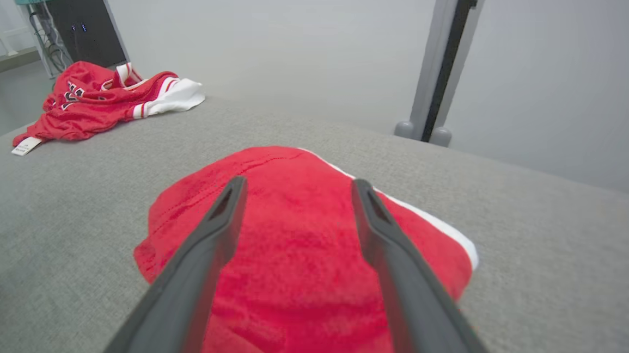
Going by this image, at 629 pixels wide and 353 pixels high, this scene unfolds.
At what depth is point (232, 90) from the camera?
788mm

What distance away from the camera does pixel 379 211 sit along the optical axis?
9.2 cm

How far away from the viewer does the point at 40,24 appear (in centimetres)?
149.2

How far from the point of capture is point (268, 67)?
686mm

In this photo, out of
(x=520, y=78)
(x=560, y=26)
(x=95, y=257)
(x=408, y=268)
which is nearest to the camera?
(x=408, y=268)

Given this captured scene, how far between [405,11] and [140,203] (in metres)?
0.530

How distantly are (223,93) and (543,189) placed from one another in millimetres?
797

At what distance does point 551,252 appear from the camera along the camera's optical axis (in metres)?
0.195

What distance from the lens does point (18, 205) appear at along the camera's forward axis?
9.17 inches

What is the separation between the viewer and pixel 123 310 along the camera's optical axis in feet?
0.525

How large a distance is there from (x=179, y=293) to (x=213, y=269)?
0.013 meters

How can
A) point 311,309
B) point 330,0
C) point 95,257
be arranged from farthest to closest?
point 330,0 → point 95,257 → point 311,309

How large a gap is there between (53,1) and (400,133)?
199.9 cm

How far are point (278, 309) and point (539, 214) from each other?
9.10 inches

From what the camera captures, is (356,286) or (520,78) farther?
(520,78)

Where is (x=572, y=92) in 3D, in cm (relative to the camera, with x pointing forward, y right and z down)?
(44.4, 43.4, -14.1)

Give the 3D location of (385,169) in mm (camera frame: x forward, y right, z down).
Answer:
(273, 72, -8)

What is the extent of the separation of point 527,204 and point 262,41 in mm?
637

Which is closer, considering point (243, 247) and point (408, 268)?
point (408, 268)

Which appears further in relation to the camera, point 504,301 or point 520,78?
point 520,78

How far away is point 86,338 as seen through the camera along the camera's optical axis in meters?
0.148

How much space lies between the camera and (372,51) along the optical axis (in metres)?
0.550

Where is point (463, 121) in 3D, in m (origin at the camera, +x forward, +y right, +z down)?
(0.554, 0.306, -0.114)
